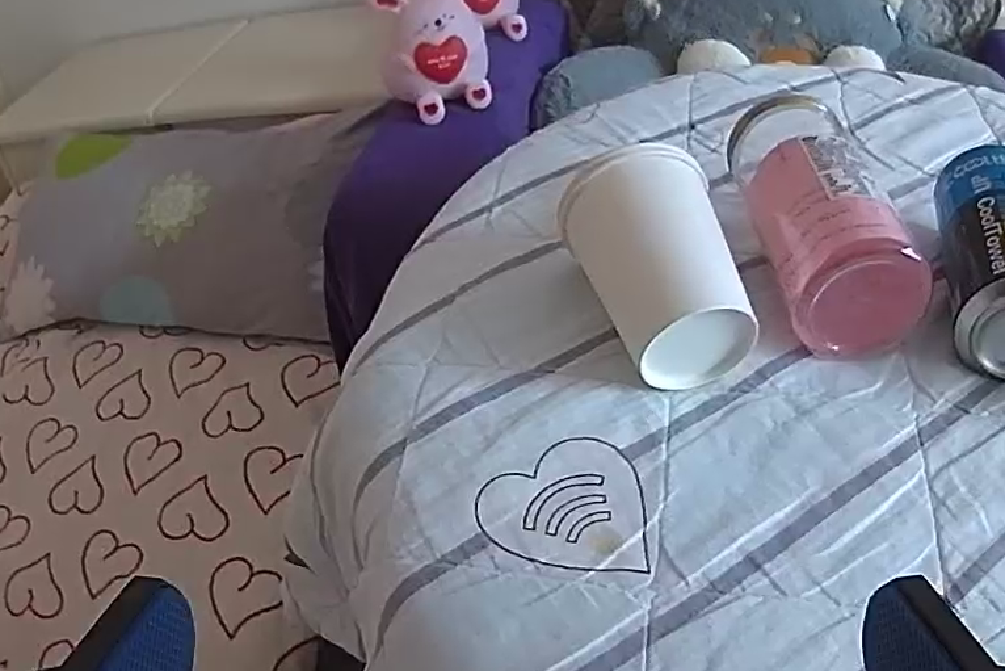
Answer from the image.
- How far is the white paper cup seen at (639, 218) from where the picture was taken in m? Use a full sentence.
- In this image, the depth of the white paper cup seen at (639, 218) is roughly 0.33 m.
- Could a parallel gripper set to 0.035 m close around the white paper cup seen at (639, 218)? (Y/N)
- N
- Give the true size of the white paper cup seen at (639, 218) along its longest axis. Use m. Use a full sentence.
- The longest side of the white paper cup seen at (639, 218) is approximately 0.11 m.
